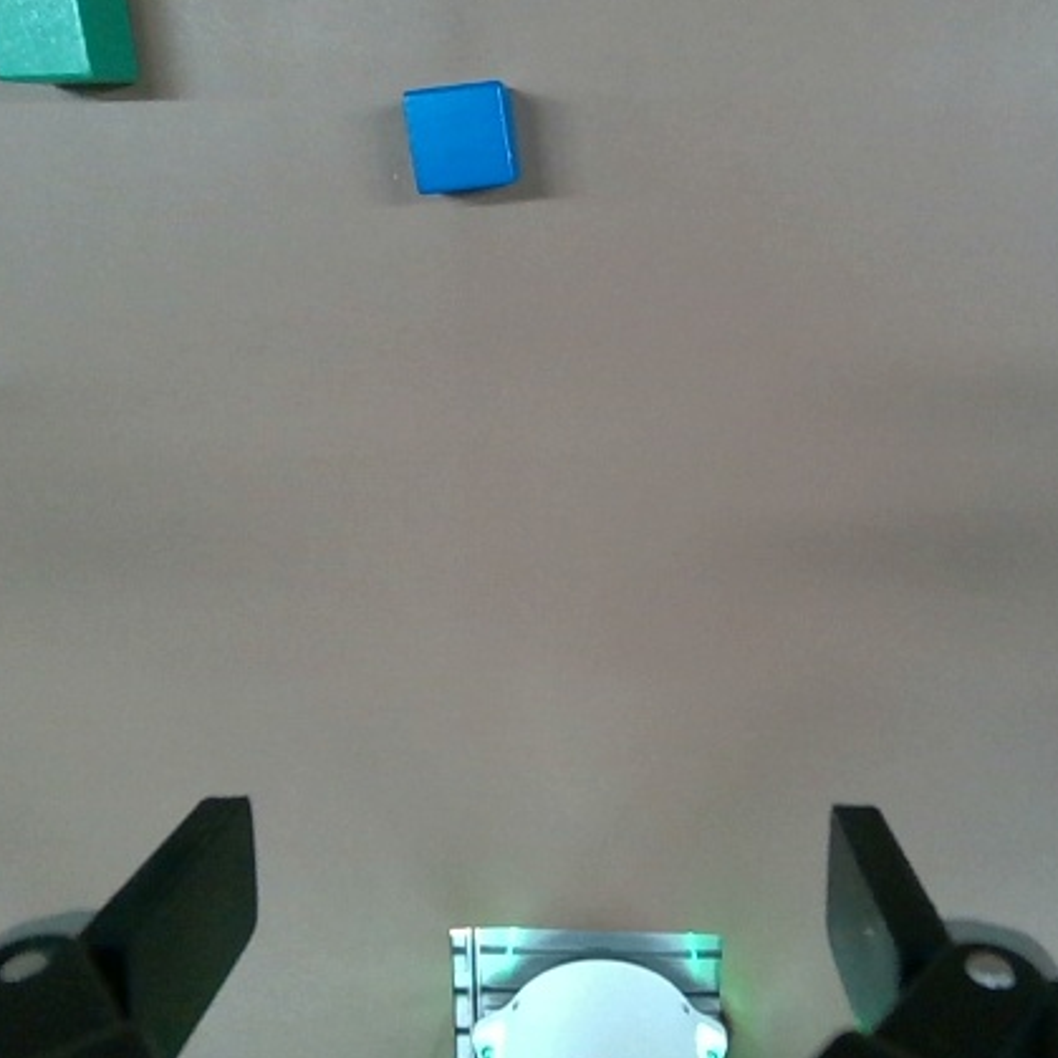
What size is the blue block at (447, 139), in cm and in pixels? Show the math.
Real span ≈ 4.8 cm
Opposite edges: (411, 144), (514, 131)
Apparent span = sqrt((514 - 411)^2 + (144 - 131)^2) = 104 px
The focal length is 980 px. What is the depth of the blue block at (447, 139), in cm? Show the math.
Depth = focal length * real span / apparent span = 980 * 4.8 / 104 = 45.2 cm
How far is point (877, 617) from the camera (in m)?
0.616
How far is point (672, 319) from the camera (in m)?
0.558
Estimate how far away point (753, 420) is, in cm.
57.6
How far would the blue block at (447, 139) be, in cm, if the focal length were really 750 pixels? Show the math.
Depth = focal length * real span / apparent span = 750 * 4.8 / 104 = 34.6 cm
